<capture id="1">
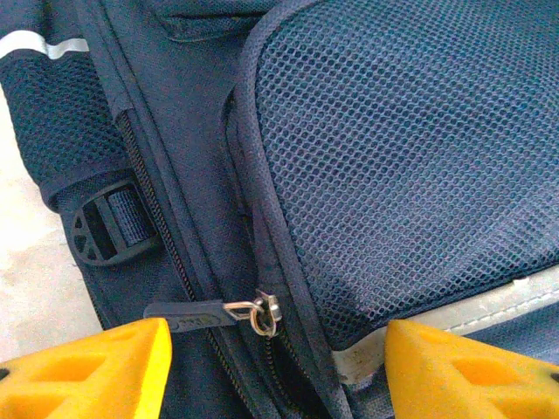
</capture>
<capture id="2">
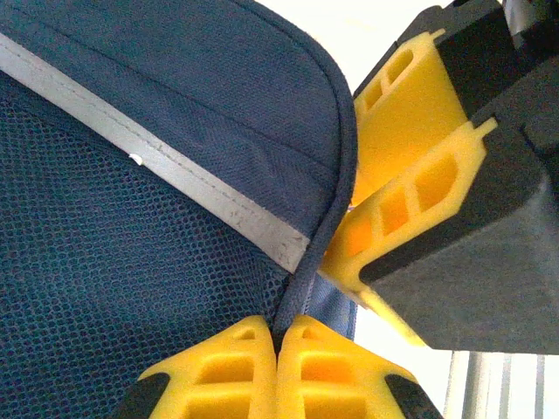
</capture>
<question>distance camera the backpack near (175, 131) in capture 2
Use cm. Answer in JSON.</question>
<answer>{"result_cm": 10.8}</answer>
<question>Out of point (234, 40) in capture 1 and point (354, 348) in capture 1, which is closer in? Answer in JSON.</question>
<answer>{"result": "point (354, 348) in capture 1"}</answer>
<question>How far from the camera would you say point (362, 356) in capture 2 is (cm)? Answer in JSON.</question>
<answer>{"result_cm": 7.1}</answer>
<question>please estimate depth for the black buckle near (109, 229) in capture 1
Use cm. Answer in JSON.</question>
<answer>{"result_cm": 14.1}</answer>
